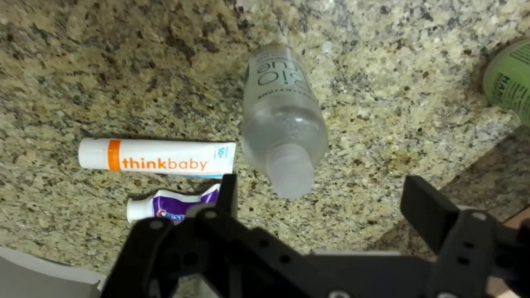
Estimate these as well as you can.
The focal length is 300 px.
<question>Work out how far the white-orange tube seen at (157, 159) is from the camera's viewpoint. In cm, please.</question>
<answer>Depth: 32.9 cm.</answer>
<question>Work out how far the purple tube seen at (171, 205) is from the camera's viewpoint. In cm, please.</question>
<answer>Depth: 37.8 cm.</answer>
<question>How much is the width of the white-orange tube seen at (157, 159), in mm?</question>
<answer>37 mm or so.</answer>
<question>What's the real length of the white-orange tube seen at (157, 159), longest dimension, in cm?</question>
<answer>Somewhere around 16.1 cm.</answer>
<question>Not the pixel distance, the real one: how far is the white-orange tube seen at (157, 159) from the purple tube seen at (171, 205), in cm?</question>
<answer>The distance is about 7.6 cm.</answer>
